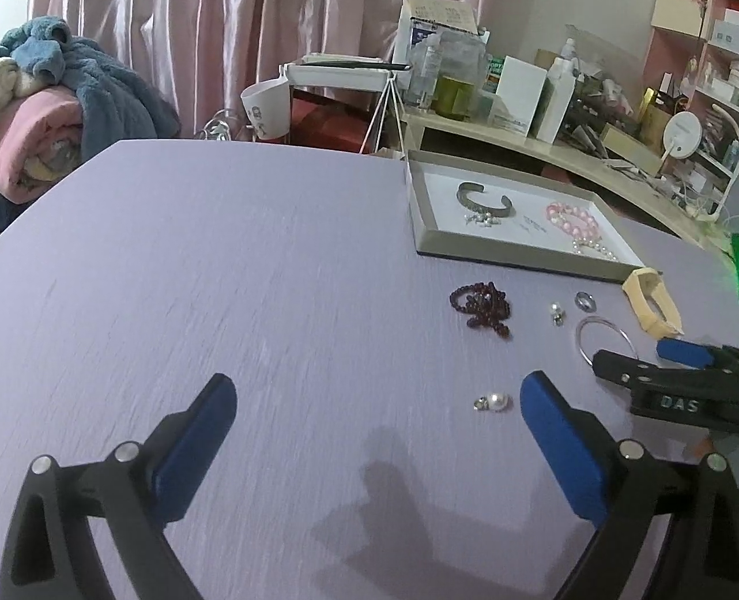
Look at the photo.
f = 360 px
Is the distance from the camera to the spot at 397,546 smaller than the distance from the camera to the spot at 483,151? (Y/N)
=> Y
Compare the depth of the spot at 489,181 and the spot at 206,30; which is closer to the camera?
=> the spot at 489,181
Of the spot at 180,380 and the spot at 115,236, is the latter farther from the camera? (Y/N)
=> Y
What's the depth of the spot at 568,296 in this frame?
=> approximately 28.5 centimetres
